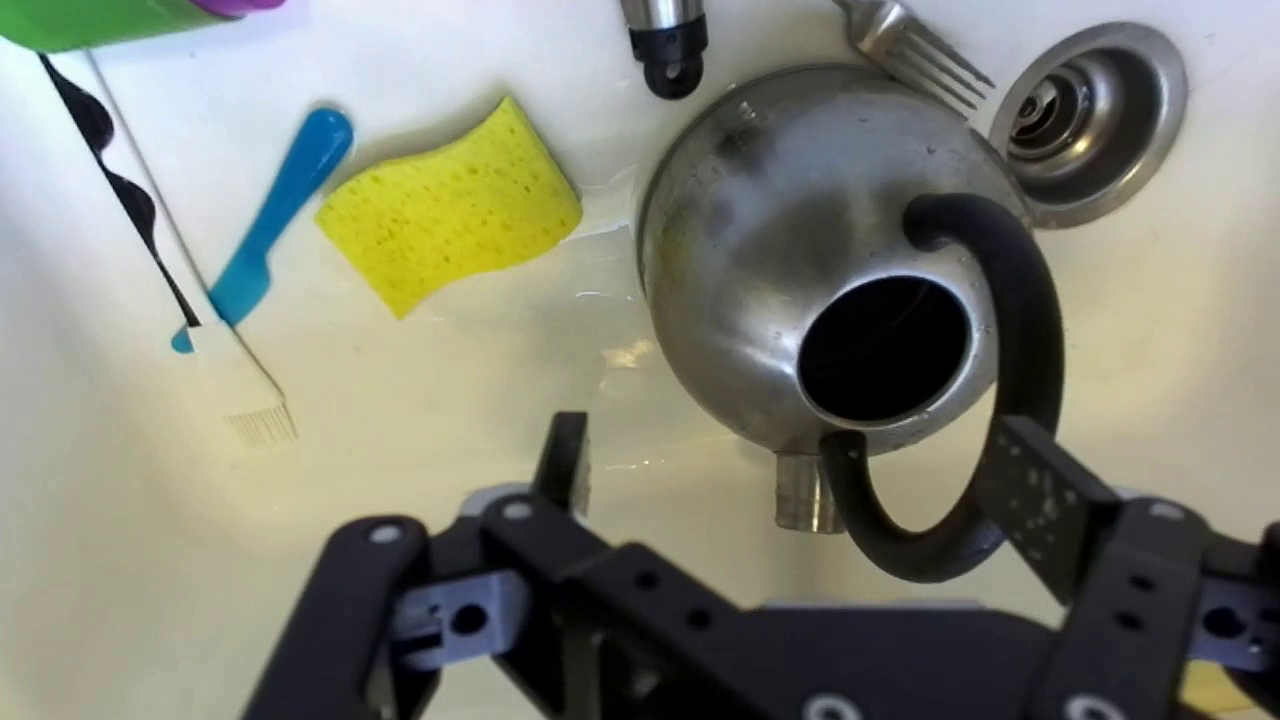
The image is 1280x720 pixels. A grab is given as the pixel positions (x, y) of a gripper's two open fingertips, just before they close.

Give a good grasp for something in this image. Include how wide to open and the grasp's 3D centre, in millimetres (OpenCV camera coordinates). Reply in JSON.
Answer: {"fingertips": [[402, 133], [498, 280]], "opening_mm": 90, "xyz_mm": [-101, -80, 385]}

